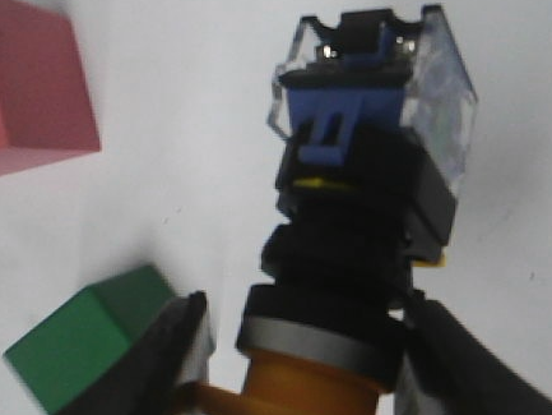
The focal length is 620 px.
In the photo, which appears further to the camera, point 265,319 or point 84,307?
point 84,307

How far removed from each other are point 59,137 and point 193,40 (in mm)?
67

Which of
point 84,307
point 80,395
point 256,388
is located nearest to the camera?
point 80,395

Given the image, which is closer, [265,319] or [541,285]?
[265,319]

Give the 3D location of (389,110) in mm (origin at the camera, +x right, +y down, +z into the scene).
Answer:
(20, -17, 111)

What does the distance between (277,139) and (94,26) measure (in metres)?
0.095

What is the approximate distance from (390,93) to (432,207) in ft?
0.076

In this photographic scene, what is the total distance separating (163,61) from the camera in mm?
266

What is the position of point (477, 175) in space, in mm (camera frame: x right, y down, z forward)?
(76, -12, 233)

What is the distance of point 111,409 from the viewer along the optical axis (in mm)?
78

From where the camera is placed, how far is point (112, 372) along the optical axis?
0.294 feet

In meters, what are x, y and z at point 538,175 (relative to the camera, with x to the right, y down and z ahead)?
(0.096, -0.012, 0.226)

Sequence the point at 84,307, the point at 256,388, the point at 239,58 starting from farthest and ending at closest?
the point at 239,58
the point at 84,307
the point at 256,388

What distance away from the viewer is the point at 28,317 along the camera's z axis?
29.5cm

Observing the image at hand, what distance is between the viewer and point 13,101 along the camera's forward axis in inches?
9.02

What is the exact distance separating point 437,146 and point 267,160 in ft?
0.465

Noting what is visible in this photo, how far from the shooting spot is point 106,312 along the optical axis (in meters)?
0.228

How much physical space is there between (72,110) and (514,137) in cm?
17.6

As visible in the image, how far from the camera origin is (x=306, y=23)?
12.3 cm

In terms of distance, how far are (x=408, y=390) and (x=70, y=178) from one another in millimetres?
210

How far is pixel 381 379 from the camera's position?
0.101 meters

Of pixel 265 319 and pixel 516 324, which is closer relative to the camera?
pixel 265 319

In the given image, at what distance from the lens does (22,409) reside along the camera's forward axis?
0.300m
